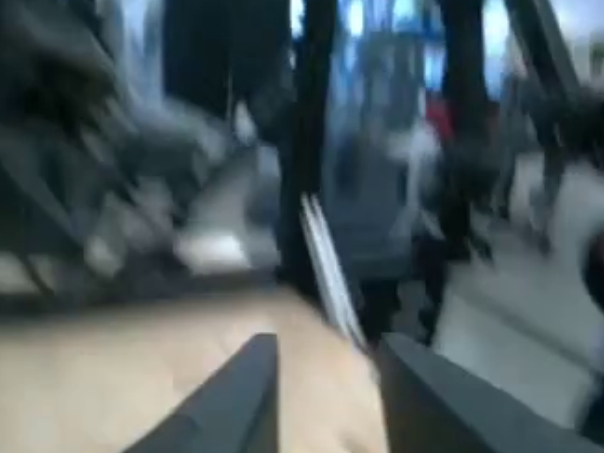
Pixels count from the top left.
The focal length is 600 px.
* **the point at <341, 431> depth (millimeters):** 458
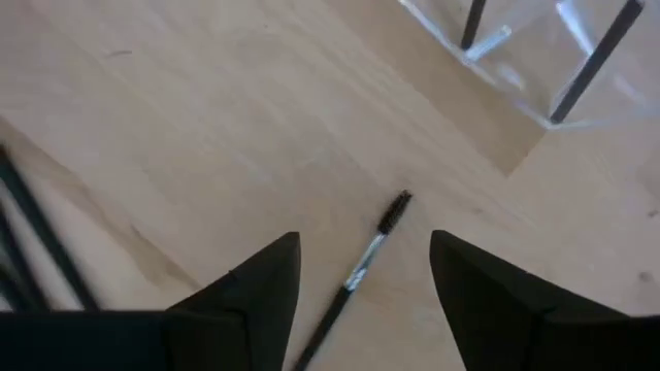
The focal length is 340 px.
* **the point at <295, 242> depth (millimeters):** 95
